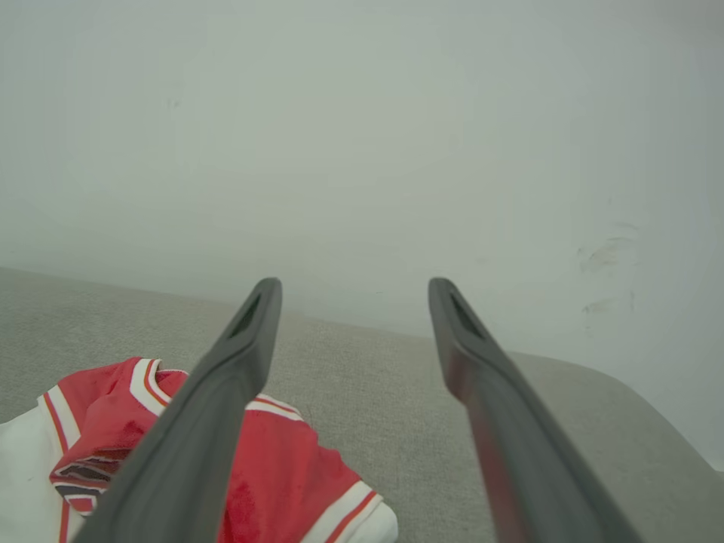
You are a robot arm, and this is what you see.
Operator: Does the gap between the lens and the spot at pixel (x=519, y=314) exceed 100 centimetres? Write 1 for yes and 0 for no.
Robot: 0
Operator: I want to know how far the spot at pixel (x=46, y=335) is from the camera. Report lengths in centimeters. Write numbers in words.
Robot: Thirty-six centimetres
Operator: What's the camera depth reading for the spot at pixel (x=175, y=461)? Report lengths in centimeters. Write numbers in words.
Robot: Six centimetres
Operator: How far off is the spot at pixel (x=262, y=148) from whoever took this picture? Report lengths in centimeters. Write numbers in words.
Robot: Sixty centimetres
